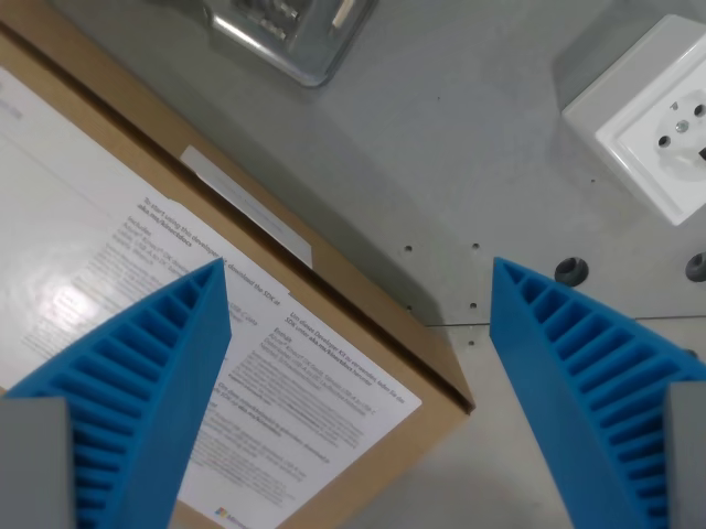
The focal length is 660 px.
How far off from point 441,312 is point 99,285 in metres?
0.180

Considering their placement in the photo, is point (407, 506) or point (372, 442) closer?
point (372, 442)

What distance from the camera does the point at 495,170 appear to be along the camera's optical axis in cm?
34.0

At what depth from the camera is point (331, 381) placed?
32.3 cm

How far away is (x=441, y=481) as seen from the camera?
1.416ft

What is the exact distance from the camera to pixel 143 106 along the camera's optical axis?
297 millimetres

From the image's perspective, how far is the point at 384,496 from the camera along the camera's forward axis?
0.435m

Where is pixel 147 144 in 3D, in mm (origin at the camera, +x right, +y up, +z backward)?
(-87, 53, -278)

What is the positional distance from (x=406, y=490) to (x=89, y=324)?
0.231 metres

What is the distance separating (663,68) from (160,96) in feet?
0.738

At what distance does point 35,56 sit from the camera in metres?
0.260

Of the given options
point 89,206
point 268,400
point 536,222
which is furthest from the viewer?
point 536,222

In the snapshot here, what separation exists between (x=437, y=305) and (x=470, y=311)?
19 millimetres

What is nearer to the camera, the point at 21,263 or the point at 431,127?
the point at 21,263

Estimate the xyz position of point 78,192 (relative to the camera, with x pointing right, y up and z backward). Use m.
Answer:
(-0.117, 0.033, -0.283)

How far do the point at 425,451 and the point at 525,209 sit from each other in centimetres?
13.6

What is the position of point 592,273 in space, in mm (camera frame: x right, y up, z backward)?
(129, -1, -367)

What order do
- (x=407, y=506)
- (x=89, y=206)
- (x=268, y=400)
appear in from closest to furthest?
(x=89, y=206), (x=268, y=400), (x=407, y=506)

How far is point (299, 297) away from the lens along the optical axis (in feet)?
0.994

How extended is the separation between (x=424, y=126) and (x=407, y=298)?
0.317 feet

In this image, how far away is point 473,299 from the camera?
0.373 m

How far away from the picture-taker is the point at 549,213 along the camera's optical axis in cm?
35.1
